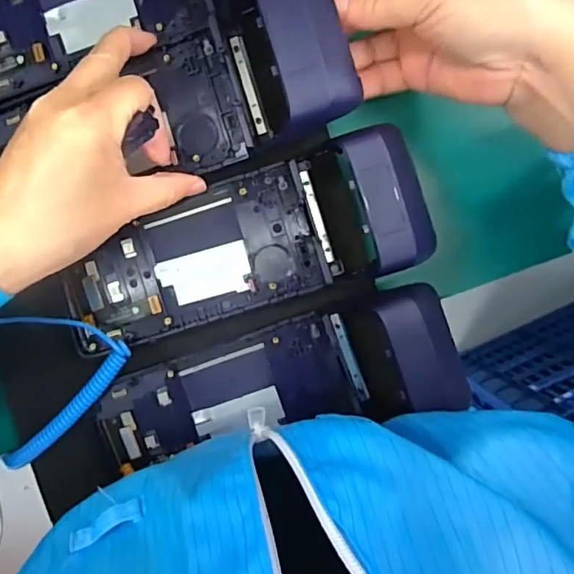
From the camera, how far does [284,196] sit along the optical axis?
319 millimetres

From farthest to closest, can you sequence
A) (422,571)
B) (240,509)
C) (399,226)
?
(399,226)
(240,509)
(422,571)

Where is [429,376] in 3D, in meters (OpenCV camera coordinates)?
(0.074, 0.046, 0.290)

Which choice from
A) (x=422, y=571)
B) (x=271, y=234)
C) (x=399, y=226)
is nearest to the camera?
(x=422, y=571)

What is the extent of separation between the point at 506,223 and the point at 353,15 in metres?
0.170

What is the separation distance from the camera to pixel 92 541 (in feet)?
0.829

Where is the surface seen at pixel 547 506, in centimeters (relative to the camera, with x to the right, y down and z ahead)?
(9.9, 8.4, 21.9)

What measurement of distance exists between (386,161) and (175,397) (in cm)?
19.0

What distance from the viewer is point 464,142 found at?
34.3 cm

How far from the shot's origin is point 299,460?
217 mm

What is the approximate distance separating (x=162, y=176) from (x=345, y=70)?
10.8 centimetres

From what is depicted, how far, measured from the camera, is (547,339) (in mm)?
1097

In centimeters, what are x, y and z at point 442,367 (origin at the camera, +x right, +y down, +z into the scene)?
(8.2, 4.2, 29.5)

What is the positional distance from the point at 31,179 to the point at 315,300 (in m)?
0.177

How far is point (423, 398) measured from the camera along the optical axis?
29.1 centimetres

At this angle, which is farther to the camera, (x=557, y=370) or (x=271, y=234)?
(x=557, y=370)

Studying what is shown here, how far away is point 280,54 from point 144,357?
0.197 m

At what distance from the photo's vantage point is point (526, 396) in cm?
90.4

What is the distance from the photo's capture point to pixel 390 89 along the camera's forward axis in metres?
0.303

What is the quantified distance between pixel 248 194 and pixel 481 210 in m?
0.156

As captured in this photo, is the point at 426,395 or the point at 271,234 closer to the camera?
the point at 426,395

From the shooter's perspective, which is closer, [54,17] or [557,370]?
[54,17]

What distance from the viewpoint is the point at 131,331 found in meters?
0.323
